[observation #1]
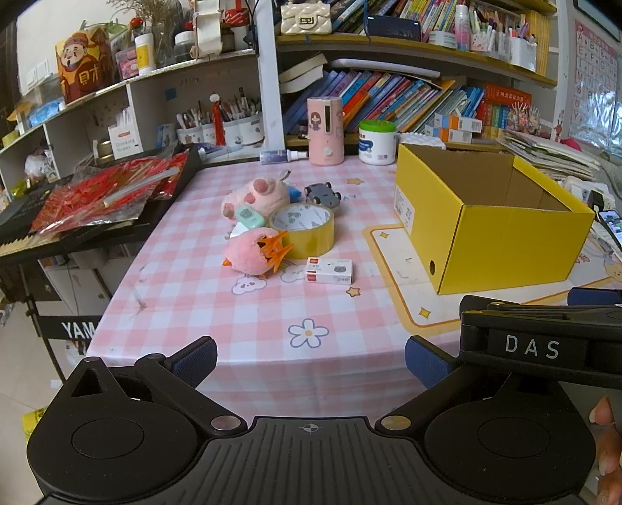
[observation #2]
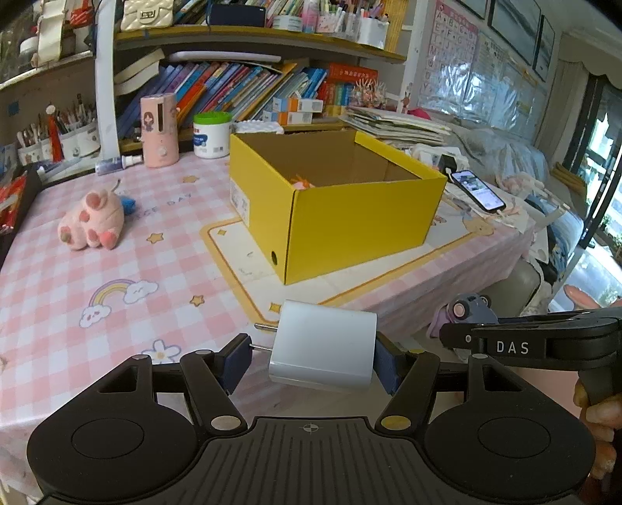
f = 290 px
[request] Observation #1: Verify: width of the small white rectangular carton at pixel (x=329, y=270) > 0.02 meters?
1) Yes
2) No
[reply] 1) Yes
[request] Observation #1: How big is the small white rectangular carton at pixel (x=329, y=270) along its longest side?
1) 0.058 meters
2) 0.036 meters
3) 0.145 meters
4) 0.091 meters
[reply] 1) 0.058 meters
